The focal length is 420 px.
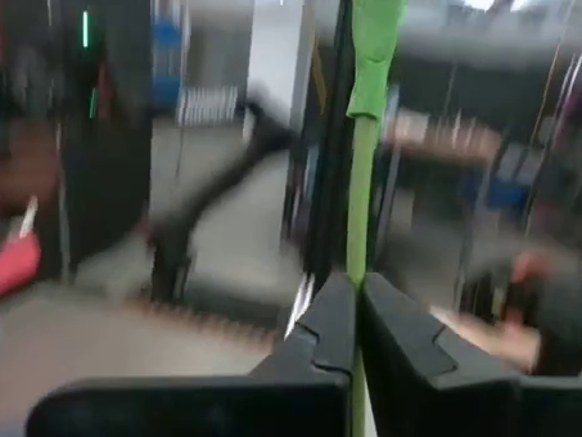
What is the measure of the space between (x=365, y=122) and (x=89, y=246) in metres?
2.75

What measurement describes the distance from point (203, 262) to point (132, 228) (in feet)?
2.04

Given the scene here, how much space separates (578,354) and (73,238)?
2509 mm

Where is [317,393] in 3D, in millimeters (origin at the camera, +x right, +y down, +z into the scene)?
(2, 15, 34)

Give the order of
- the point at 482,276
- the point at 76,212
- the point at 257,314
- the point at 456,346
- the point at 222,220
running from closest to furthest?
the point at 456,346 → the point at 257,314 → the point at 482,276 → the point at 76,212 → the point at 222,220

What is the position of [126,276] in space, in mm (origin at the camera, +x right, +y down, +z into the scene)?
(-943, 337, 2452)

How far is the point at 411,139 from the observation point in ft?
8.94

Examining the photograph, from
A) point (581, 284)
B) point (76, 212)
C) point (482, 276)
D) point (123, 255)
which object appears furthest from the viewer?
point (123, 255)

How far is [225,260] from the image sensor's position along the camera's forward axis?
2.77 m

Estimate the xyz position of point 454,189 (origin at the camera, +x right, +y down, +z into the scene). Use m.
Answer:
(1.115, -0.197, 2.760)

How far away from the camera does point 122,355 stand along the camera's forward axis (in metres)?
1.81

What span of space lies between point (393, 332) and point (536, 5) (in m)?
3.40

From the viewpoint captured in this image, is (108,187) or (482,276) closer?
(482,276)

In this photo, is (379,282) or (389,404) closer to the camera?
(389,404)

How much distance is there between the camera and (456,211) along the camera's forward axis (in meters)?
2.78

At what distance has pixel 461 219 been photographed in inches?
109.44

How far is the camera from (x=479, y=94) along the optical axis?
9.492ft

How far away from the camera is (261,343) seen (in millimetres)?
631

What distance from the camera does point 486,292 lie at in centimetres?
174.5

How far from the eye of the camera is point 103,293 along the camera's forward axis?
7.418ft

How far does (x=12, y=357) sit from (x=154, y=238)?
4.984 ft

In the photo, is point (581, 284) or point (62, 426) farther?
point (581, 284)

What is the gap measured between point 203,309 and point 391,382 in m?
0.64
